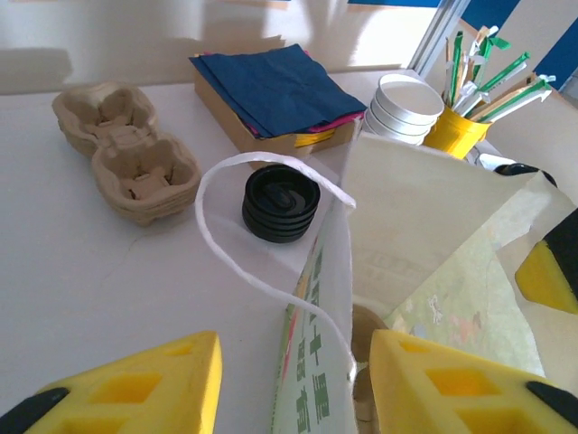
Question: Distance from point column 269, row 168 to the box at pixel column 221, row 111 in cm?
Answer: 15.4 centimetres

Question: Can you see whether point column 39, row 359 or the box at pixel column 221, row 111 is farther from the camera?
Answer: The box at pixel column 221, row 111

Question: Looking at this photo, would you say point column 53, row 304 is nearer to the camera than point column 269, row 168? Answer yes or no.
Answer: Yes

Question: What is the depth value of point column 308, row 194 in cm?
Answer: 44.3 centimetres

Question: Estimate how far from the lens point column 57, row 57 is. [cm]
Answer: 52.1 centimetres

